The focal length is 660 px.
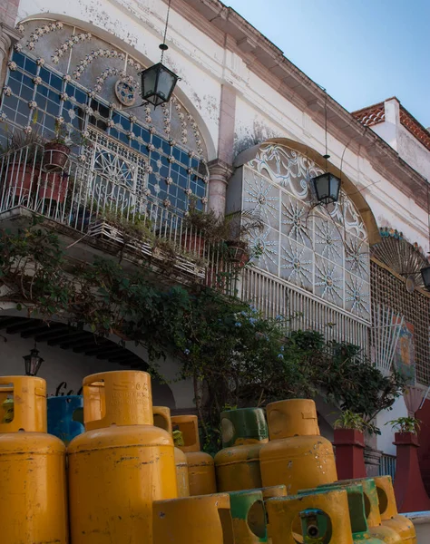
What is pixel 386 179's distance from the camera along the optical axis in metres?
15.5

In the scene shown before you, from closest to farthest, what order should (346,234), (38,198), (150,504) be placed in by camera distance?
(150,504) < (38,198) < (346,234)

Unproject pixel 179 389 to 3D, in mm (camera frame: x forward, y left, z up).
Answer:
(9086, 492, -1613)

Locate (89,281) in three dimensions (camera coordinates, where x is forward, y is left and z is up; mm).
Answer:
(7570, 1437, -109)

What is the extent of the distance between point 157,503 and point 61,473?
571 mm

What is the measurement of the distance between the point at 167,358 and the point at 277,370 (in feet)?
4.86

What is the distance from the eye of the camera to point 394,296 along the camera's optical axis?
14.3m

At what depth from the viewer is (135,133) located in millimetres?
9773

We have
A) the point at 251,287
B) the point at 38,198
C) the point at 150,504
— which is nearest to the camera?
the point at 150,504

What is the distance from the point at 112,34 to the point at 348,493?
7.92 meters

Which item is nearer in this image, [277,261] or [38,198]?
[38,198]

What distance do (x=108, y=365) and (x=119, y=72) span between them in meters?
4.45

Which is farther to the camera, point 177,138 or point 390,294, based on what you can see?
point 390,294

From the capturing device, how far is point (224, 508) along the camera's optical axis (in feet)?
10.6

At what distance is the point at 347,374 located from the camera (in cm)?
1088

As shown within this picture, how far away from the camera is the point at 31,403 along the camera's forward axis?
11.8 feet

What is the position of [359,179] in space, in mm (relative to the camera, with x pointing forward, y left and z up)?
(14461, -3161, 2032)

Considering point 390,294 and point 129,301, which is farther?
point 390,294

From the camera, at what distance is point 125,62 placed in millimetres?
9906

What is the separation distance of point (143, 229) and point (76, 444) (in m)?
4.48

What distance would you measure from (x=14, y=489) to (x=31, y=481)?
0.27 ft

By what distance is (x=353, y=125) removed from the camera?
13992 mm

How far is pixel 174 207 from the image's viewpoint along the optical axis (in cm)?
999
